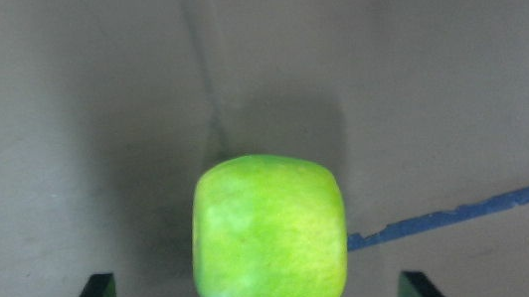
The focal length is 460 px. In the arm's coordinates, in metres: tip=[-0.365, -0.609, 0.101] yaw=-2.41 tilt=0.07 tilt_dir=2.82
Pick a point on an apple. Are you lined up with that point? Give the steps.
Apple: pixel (270, 228)
Spot straight below the gripper: (249, 230)
Error right in the picture ≈ 0.010 m
Error up in the picture ≈ 0.001 m
Picture right, in the arm's axes = (cos(yaw), sin(yaw)) = (cos(-2.41), sin(-2.41)) = (-0.744, -0.668)
Picture up, in the arm's axes = (-sin(yaw), cos(yaw)) = (0.668, -0.744)
Move = error right × picture right + error up × picture up = 0.010 × (-0.744, -0.668) + 0.001 × (0.668, -0.744) = (-0.007, -0.007) m
New position = tip + move = (-0.365, -0.609) + (-0.007, -0.007) = (-0.372, -0.616) m
Length of the move = √((-0.007)² + (-0.007)²) = 0.010 m
Lined up (within 0.02 m)? 0.010 < 0.02, so yes
